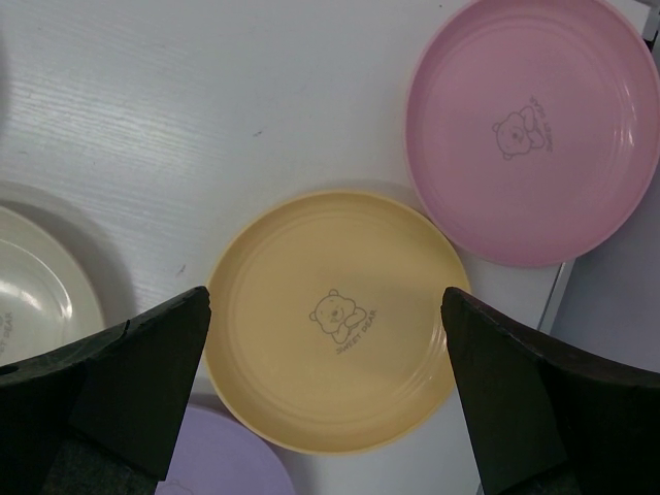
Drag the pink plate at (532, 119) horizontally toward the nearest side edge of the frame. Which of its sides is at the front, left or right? Right.
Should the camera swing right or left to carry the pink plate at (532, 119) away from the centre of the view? Left.
